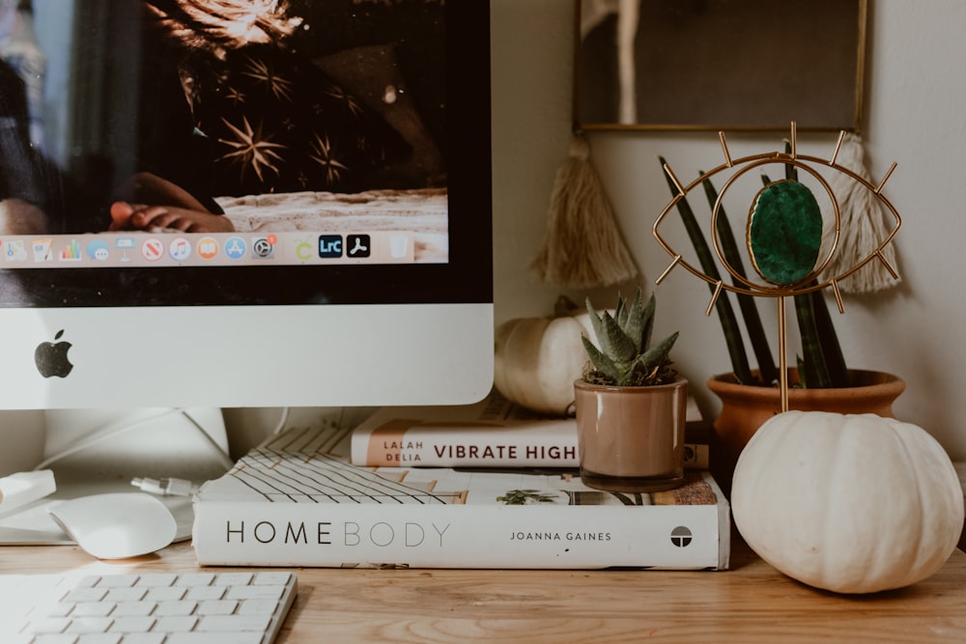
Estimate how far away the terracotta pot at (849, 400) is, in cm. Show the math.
Edge pixels: (713, 474), (904, 381)
Actual span ≈ 18.9 cm
Span in pixels = √((904 − 713)² + (474 − 381)²) = 212 px
Focal length ≈ 760 px
Depth = focal length × actual span / span in pixels = 760 × 18.9 / 212 = 67.8 cm
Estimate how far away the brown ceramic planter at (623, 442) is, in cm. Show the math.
Edge pixels: (577, 434), (685, 434)
Actual span ≈ 8.4 cm
Span in pixels = 685 − 577 = 108 px
Depth = focal length × actual span / span in pixels = 760 × 8.4 / 108 = 59.1 cm
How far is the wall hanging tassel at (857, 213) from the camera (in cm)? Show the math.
Edge pixels: (849, 134), (867, 293)
Actual span ≈ 17.1 cm
Span in pixels = √((867 − 849)² + (293 − 134)²) = 160 px
Depth = focal length × actual span / span in pixels = 760 × 17.1 / 160 = 81.2 cm
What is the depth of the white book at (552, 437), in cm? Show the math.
Edge pixels: (355, 428), (705, 430)
Actual span ≈ 30.5 cm
Span in pixels = √((705 − 355)² + (430 − 428)²) = 350 px
Depth = focal length × actual span / span in pixels = 760 × 30.5 / 350 = 66.2 cm
